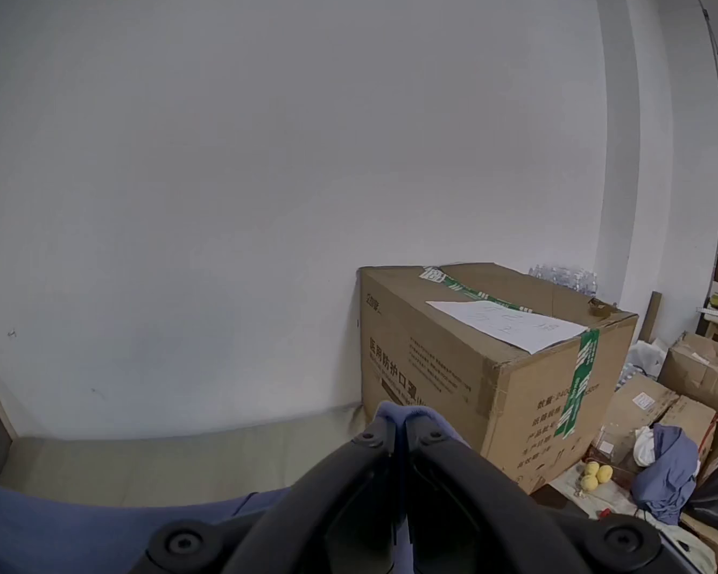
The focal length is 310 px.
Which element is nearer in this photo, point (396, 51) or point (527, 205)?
point (396, 51)

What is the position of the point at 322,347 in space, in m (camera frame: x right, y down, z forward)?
(-0.119, 0.192, 0.972)

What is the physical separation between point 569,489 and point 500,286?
2.096ft

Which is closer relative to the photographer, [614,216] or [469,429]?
[469,429]

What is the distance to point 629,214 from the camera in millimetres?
1222

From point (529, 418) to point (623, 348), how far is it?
0.373 meters

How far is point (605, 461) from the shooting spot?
614 millimetres

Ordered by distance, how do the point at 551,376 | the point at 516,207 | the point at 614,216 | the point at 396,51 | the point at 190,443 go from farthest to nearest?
the point at 614,216, the point at 516,207, the point at 190,443, the point at 396,51, the point at 551,376

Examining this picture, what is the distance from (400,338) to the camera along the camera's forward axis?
71.3 cm

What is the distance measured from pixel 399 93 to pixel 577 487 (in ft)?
4.166

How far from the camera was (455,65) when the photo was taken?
802 millimetres

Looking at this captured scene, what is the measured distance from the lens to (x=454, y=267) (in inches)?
40.30

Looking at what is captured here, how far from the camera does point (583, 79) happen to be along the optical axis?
99.0cm

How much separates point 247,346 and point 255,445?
1.019 ft

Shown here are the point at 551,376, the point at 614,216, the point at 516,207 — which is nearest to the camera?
the point at 551,376

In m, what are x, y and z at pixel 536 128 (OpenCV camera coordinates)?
(0.697, -0.652, 0.985)

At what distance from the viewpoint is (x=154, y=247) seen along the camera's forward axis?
71.9cm

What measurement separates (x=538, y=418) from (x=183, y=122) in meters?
1.058

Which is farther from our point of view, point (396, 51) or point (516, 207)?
point (516, 207)

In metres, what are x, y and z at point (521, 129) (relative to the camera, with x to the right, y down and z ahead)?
(0.607, -0.616, 0.962)

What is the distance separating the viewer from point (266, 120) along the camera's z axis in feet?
2.346

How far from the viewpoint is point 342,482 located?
0.220 feet

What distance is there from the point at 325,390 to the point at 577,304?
83.0 cm
